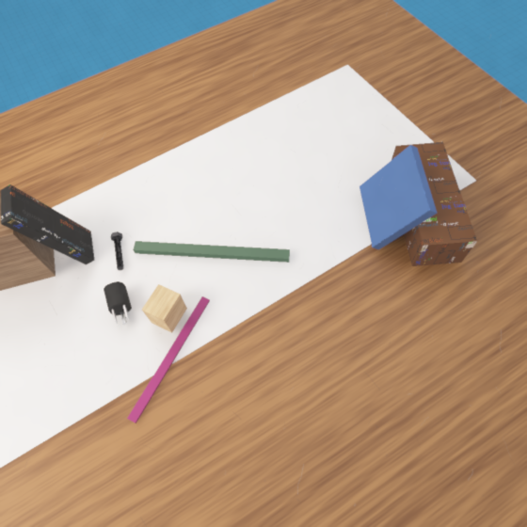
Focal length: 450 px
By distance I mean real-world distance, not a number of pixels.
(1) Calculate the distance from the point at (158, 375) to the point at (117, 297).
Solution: 9.5 centimetres
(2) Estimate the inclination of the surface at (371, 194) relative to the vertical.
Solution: 35°
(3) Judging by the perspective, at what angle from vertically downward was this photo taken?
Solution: 28°
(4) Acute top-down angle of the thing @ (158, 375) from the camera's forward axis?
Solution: 31°
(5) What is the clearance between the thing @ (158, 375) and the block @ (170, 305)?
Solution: 0.9 centimetres
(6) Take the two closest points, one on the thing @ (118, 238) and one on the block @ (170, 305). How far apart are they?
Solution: 6.5 centimetres
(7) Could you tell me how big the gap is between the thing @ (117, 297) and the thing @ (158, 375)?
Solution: 5.4 centimetres
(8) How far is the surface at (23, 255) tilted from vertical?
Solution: 0°
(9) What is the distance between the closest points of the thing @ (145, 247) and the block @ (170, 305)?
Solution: 5.5 centimetres
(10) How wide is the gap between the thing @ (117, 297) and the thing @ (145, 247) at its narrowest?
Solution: 4.7 centimetres
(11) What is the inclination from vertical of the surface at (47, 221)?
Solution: 21°
